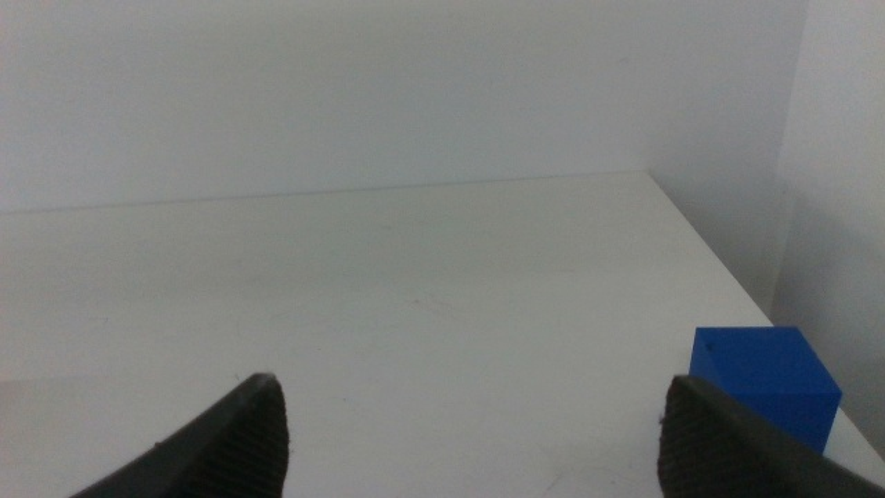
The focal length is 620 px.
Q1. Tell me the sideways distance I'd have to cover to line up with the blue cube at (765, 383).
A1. 13.8 centimetres right.

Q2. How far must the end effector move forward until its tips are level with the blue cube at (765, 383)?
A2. Approximately 14.4 centimetres.

